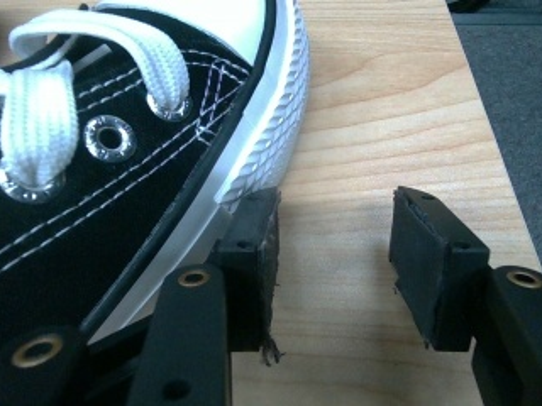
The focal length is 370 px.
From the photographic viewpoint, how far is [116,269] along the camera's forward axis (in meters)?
0.083

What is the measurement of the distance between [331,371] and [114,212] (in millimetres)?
67

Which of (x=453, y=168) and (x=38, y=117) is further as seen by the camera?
(x=453, y=168)

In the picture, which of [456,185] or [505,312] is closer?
[505,312]

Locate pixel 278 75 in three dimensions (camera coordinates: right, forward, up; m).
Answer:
(0.003, 0.118, 0.041)

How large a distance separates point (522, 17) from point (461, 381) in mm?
1381

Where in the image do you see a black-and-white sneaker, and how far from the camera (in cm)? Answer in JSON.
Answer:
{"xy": [110, 153], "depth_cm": 8.3}

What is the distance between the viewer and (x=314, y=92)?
14.9 centimetres

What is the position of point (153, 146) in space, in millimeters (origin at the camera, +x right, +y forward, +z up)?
(-28, 90, 14)

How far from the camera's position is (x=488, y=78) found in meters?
0.964

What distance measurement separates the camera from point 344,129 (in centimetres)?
13.8

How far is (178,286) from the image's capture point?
6.6 cm

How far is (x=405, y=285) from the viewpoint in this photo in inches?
3.55

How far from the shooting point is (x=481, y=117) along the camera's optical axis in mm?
134

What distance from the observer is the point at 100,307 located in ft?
0.265

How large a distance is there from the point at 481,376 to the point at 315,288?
5.1cm

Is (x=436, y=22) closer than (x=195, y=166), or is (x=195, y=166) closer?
(x=195, y=166)
